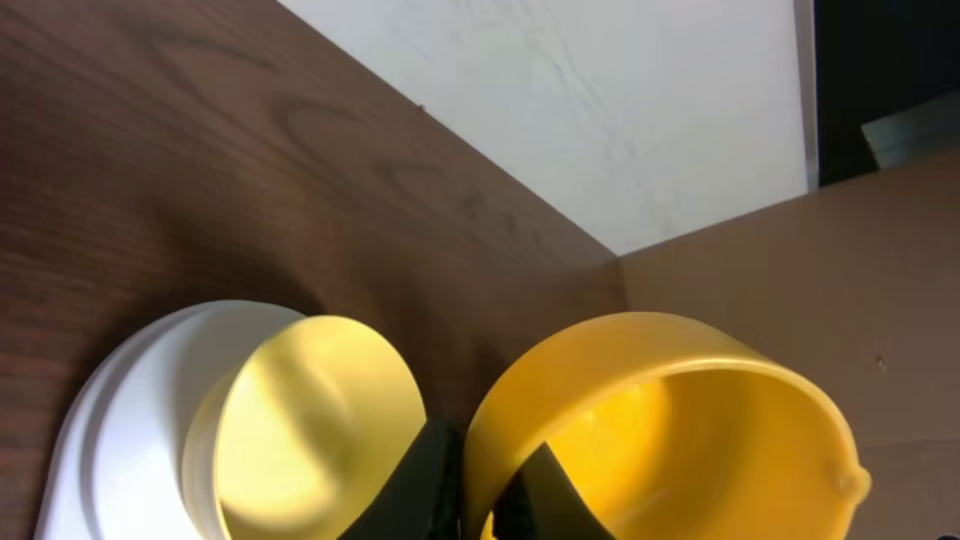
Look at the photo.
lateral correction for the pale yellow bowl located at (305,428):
Left
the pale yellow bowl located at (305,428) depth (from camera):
25 cm
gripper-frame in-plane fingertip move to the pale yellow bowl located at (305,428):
Left by 9 cm, down by 11 cm
